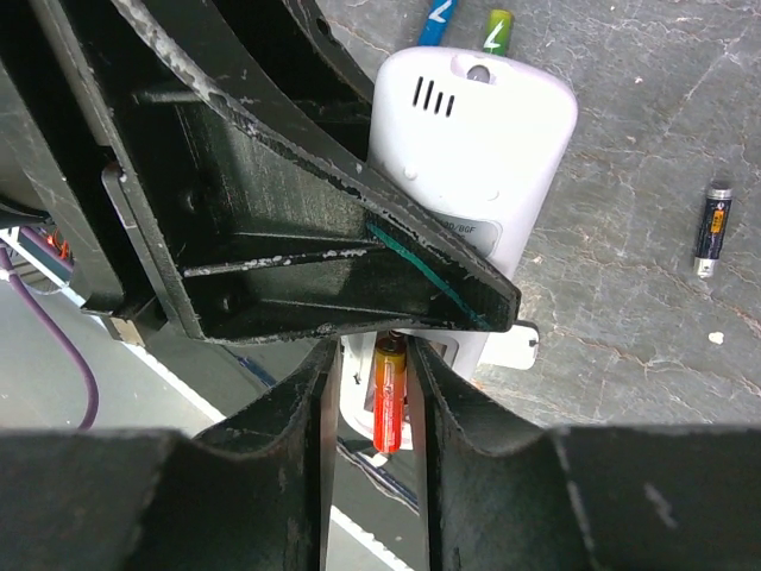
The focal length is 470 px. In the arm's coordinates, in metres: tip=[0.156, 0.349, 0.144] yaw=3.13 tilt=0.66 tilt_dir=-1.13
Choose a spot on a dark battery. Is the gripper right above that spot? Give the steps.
Dark battery: pixel (711, 231)
Spot straight below the gripper: (371, 343)
Gap right in the picture: about 0.128 m
Gap up in the picture: about 0.021 m
Picture right, in the arm's axes = (cos(yaw), sin(yaw)) = (cos(3.13), sin(3.13)) = (-1.000, 0.012)
Picture up, in the arm's axes = (-sin(yaw), cos(yaw)) = (-0.012, -1.000)
Move = gap right * picture right + gap up * picture up = 0.128 * (-1.000, 0.012) + 0.021 * (-0.012, -1.000) = (-0.128, -0.019) m
Target = tip + move = (0.156, 0.349) + (-0.128, -0.019) = (0.028, 0.330) m
Distance to move = sqrt((-0.128)^2 + (-0.019)^2) = 0.129 m
Lined up (within 0.02 m)? 0.129 >= 0.02, so no
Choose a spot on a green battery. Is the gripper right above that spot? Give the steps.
Green battery: pixel (501, 18)
Spot straight below the gripper: (371, 343)
Gap right in the picture: about 0.026 m
Gap up in the picture: about 0.117 m
Picture right, in the arm's axes = (cos(yaw), sin(yaw)) = (cos(3.13), sin(3.13)) = (-1.000, 0.012)
Picture up, in the arm's axes = (-sin(yaw), cos(yaw)) = (-0.012, -1.000)
Move = gap right * picture right + gap up * picture up = 0.026 * (-1.000, 0.012) + 0.117 * (-0.012, -1.000) = (-0.027, -0.117) m
Target = tip + move = (0.156, 0.349) + (-0.027, -0.117) = (0.129, 0.232) m
Distance to move = sqrt((-0.027)^2 + (-0.117)^2) = 0.120 m
Lined up (within 0.02 m)? 0.120 >= 0.02, so no
